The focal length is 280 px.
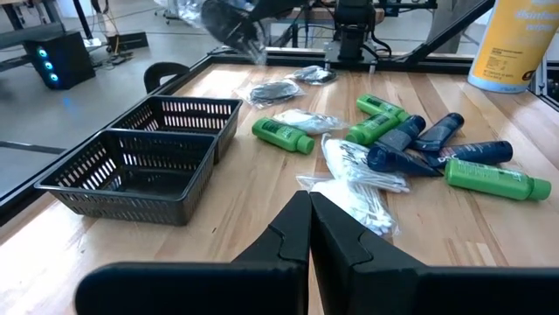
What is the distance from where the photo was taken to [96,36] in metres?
4.511

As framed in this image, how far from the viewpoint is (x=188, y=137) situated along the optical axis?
0.355m

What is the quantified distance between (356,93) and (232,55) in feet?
1.287

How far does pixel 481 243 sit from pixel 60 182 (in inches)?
17.49

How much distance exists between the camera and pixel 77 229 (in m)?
0.302

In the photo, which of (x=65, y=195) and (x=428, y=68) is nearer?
(x=65, y=195)

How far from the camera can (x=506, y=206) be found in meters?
0.319

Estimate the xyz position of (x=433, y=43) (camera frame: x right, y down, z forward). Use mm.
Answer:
(361, -275, 664)

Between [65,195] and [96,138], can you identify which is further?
[96,138]

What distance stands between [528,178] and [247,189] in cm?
32.9

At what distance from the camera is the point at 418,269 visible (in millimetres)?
35

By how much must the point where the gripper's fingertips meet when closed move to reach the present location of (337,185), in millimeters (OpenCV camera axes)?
(53, 10, 208)

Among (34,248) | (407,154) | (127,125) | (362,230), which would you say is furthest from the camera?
(127,125)

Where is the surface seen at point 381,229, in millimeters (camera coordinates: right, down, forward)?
(99, 69, 279)

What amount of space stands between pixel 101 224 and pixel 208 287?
13.26 inches

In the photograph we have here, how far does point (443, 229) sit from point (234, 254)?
0.713 ft

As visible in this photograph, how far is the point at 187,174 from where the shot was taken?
37.8 cm

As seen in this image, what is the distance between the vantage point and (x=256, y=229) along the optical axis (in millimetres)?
299

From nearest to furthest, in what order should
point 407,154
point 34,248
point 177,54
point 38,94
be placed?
point 34,248 < point 407,154 < point 38,94 < point 177,54

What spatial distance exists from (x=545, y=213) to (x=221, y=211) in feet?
1.184

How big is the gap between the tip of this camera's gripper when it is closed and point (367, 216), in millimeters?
195

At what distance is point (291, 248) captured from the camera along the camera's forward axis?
0.207 ft

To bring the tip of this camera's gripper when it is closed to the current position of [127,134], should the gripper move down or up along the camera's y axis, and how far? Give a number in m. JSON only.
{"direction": "up", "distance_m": 0.051}

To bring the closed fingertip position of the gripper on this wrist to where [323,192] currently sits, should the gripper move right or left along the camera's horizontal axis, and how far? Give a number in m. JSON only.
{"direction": "right", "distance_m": 0.037}

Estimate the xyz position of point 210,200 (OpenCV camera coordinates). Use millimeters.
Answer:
(-85, 49, 337)

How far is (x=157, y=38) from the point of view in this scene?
5.127m

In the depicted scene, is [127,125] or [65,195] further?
[127,125]
